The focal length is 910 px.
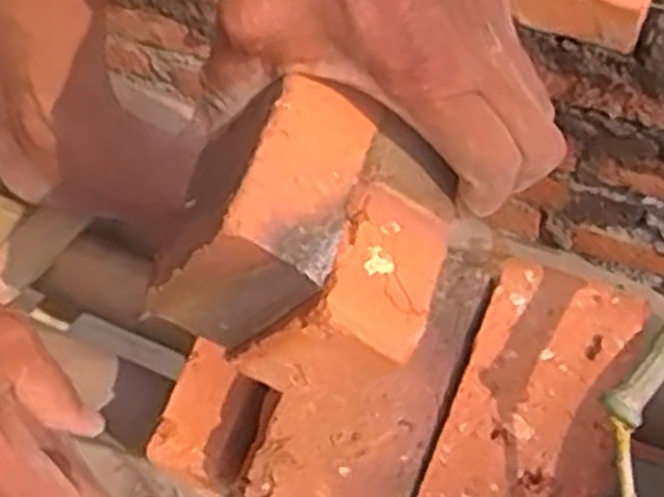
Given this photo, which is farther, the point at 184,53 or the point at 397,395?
the point at 184,53

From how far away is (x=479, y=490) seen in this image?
1.378 feet

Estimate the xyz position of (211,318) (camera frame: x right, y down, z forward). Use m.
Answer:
(-0.045, 0.026, 0.344)

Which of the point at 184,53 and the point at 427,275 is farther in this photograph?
the point at 184,53

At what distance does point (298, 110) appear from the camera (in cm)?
33.3

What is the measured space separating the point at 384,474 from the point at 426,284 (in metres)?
0.135

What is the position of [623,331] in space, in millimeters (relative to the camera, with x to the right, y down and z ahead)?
(145, 41, 444)

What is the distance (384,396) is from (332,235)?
0.157 metres

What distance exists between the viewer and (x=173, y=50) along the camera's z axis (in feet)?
2.957

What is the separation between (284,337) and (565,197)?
1.711 feet

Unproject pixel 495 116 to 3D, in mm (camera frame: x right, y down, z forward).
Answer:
(60, -49, 333)

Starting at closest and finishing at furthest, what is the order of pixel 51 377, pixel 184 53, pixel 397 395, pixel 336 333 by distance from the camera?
pixel 336 333 → pixel 51 377 → pixel 397 395 → pixel 184 53

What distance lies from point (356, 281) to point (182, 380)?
0.221 m

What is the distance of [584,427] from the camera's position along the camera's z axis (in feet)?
1.401

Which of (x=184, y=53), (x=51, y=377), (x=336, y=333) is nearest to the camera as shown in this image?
(x=336, y=333)

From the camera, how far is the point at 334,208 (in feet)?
1.061

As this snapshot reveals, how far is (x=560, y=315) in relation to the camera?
0.454 meters

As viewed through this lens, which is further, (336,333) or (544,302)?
(544,302)

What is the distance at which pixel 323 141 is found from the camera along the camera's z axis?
33.3cm

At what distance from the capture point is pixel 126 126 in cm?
60.6

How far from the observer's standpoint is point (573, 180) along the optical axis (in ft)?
2.548

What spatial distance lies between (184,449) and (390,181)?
226 mm
